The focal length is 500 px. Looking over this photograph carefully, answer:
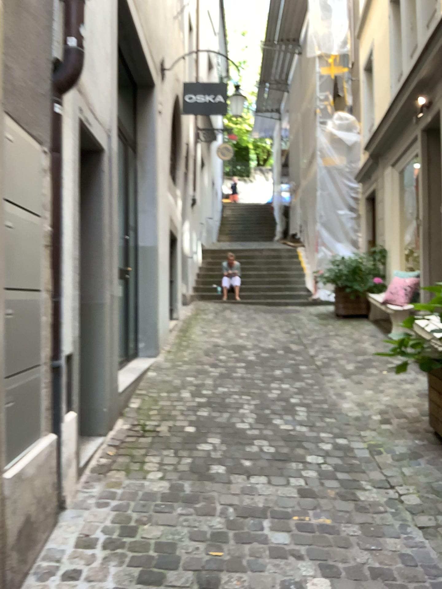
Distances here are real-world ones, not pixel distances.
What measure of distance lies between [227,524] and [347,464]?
99 cm

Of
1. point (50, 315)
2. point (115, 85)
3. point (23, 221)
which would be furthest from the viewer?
point (115, 85)

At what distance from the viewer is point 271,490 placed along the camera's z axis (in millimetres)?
2637

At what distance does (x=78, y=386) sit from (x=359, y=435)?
1.94m

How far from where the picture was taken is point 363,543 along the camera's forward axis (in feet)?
7.21

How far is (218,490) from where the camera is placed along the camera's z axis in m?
2.62

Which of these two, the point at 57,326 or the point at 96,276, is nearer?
the point at 57,326

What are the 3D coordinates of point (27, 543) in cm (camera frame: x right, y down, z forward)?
(-75, 96, 191)

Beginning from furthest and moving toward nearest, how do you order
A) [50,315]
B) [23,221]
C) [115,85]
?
[115,85]
[50,315]
[23,221]

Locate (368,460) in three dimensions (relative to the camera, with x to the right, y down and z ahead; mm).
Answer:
(896, 1025, 3037)

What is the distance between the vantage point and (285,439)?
10.9 ft

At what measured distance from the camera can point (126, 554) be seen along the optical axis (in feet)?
6.70

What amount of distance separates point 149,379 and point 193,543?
2.55m

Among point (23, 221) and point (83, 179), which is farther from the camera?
point (83, 179)

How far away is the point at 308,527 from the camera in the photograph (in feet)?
7.56

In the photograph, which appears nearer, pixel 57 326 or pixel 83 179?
pixel 57 326

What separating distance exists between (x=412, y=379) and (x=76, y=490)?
10.6 ft

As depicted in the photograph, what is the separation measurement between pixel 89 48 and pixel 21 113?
1.61 metres

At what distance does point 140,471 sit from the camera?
281 centimetres

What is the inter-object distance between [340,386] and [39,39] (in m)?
3.63

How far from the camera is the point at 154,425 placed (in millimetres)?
3510

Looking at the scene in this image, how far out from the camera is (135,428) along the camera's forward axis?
11.4 feet

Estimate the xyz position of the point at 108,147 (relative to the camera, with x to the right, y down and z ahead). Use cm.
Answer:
(-79, -102, 346)
